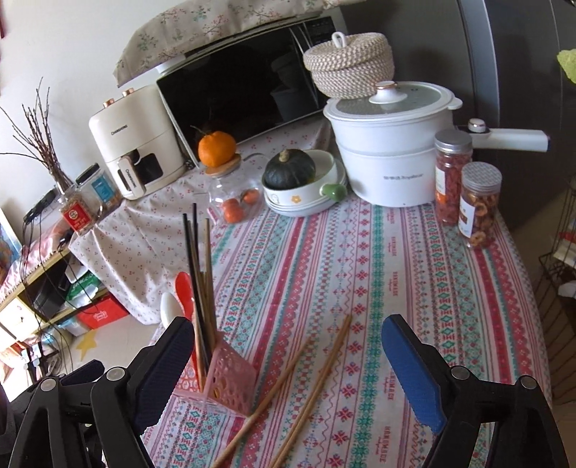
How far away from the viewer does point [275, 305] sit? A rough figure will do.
40cm
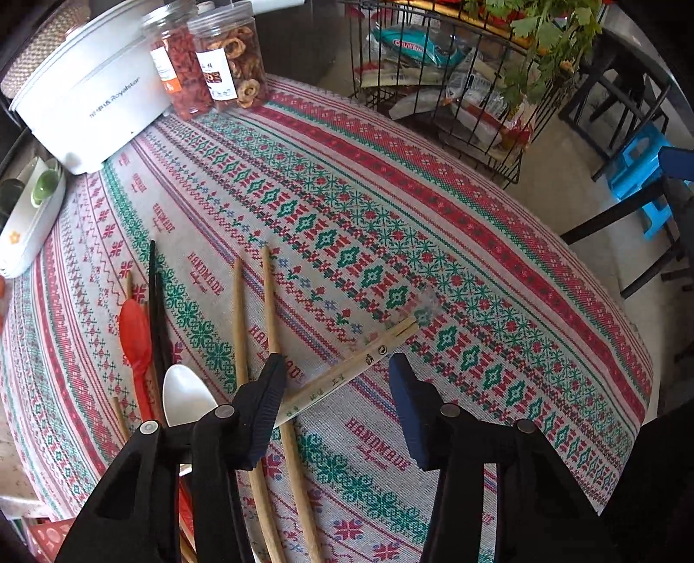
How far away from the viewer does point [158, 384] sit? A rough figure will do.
13cm
